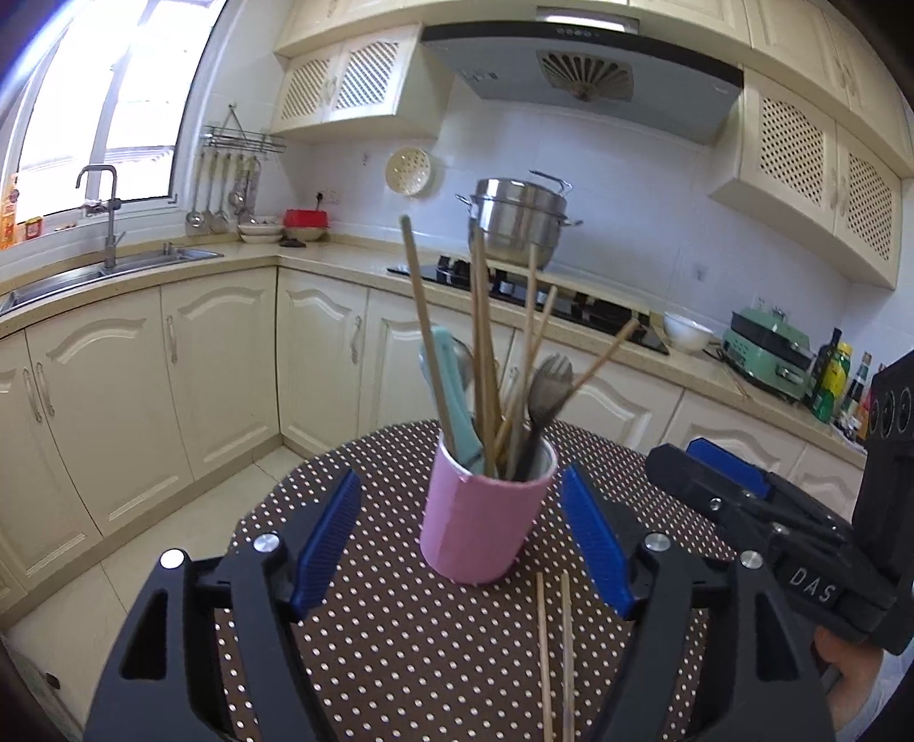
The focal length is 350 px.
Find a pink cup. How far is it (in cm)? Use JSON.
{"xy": [483, 517], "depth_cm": 20.6}
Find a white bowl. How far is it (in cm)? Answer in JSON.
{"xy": [686, 331], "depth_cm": 77.8}
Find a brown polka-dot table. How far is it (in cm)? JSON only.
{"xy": [400, 640], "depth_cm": 19.1}
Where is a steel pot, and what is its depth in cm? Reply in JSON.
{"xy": [517, 226], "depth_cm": 85.0}
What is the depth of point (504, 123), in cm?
108.1
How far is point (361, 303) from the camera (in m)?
0.902
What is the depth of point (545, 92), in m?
0.897
